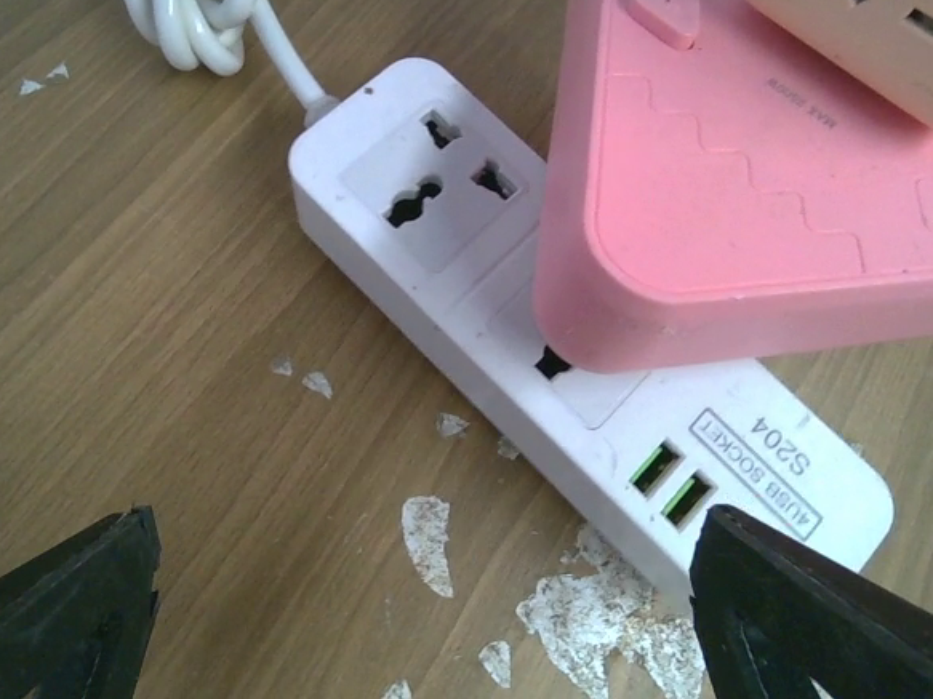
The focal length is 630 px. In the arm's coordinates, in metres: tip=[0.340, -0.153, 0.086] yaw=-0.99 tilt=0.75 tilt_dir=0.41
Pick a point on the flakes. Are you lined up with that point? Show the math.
Flakes: pixel (429, 519)
Where the gripper would land, going straight down: (380, 534)
Offset right in the image ≈ 0.014 m
Offset up in the image ≈ 0.004 m
Image right, in the arm's axes = (cos(yaw), sin(yaw)) = (cos(-0.99), sin(-0.99)) = (0.549, -0.836)
Image up, in the arm's axes = (-sin(yaw), cos(yaw)) = (0.836, 0.549)
Move = offset right * image right + offset up * image up = 0.014 * (0.549, -0.836) + 0.004 * (0.836, 0.549) = (0.011, -0.010) m
Target = tip + move = (0.340, -0.153) + (0.011, -0.010) = (0.351, -0.163) m
Length of the move = sqrt(0.011^2 + (-0.010)^2) = 0.015 m
Lined up (within 0.02 m)? 0.015 < 0.02, so yes
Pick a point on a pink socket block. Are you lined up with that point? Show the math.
Pink socket block: pixel (725, 240)
Where the gripper would land, going straight down: (380, 534)
Offset right in the image ≈ 0.051 m
Offset up in the image ≈ 0.049 m
Image right, in the arm's axes = (cos(yaw), sin(yaw)) = (cos(-0.99), sin(-0.99)) = (0.549, -0.836)
Image up, in the arm's axes = (-sin(yaw), cos(yaw)) = (0.836, 0.549)
Move = offset right * image right + offset up * image up = 0.051 * (0.549, -0.836) + 0.049 * (0.836, 0.549) = (0.069, -0.016) m
Target = tip + move = (0.340, -0.153) + (0.069, -0.016) = (0.409, -0.169) m
Length of the move = sqrt(0.069^2 + (-0.016)^2) = 0.071 m
Lined up (within 0.02 m)? 0.071 >= 0.02, so no
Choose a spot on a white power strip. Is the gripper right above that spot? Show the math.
White power strip: pixel (437, 240)
Where the gripper would land, going straight down: (380, 534)
Offset right in the image ≈ 0.011 m
Offset up in the image ≈ 0.071 m
Image right, in the arm's axes = (cos(yaw), sin(yaw)) = (cos(-0.99), sin(-0.99)) = (0.549, -0.836)
Image up, in the arm's axes = (-sin(yaw), cos(yaw)) = (0.836, 0.549)
Move = offset right * image right + offset up * image up = 0.011 * (0.549, -0.836) + 0.071 * (0.836, 0.549) = (0.065, 0.030) m
Target = tip + move = (0.340, -0.153) + (0.065, 0.030) = (0.405, -0.123) m
Length of the move = sqrt(0.065^2 + 0.030^2) = 0.072 m
Lined up (within 0.02 m)? 0.072 >= 0.02, so no
